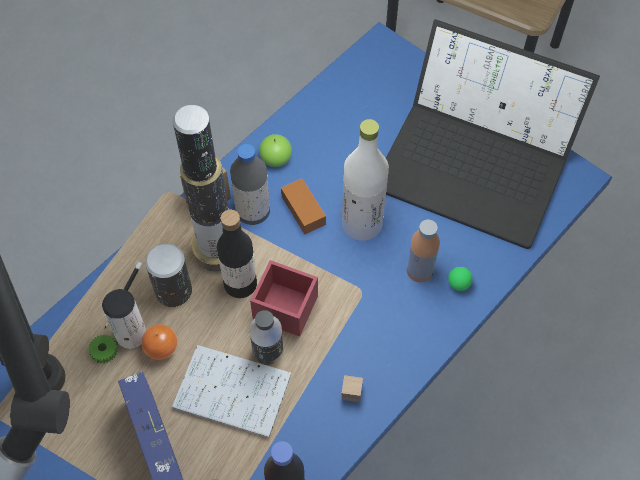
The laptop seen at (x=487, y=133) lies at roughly 1.88 metres from the camera.
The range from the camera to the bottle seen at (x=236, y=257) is 1.59 metres.
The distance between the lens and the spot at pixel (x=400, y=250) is 1.76 metres.
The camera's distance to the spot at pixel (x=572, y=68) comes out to 1.72 metres.
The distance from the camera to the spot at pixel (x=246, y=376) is 1.63 metres.
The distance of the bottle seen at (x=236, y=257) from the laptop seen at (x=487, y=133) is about 0.60 metres.
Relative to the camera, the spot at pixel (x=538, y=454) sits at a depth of 2.28 metres.
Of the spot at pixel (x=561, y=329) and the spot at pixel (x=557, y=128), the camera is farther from the spot at pixel (x=561, y=329).
